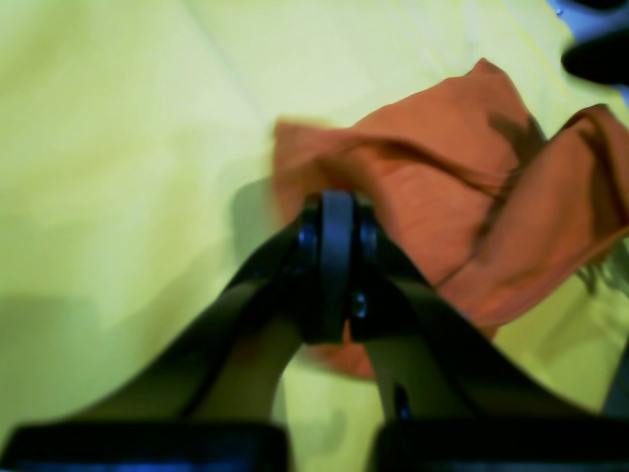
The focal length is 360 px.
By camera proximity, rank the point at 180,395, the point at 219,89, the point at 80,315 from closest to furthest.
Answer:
the point at 180,395 → the point at 80,315 → the point at 219,89

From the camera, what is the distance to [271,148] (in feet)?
0.713

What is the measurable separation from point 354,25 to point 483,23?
0.203 metres

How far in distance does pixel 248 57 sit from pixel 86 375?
20.2 centimetres

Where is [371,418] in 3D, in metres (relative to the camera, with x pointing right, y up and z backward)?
(0.030, -0.095, -0.183)

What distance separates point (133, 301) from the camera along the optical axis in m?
0.159

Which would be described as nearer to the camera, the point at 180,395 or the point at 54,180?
the point at 180,395

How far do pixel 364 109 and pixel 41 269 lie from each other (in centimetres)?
21.6

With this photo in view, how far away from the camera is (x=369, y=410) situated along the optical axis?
183 mm

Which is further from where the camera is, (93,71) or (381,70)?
(381,70)

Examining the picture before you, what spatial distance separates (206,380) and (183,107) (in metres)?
0.182

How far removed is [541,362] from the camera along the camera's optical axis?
23.8cm

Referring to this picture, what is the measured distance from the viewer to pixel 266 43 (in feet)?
0.812

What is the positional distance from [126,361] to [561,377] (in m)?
0.272

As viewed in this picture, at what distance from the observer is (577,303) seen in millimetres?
278

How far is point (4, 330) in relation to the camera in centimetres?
14.0

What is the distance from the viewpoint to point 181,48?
21.6 cm

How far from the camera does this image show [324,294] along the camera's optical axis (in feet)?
0.326

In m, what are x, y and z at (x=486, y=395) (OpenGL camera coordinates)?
(0.026, -0.024, -0.051)

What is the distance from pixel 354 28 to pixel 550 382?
30.8cm

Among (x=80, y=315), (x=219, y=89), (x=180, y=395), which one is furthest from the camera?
(x=219, y=89)

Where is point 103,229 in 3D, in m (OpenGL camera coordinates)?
(-0.095, 0.003, -0.165)
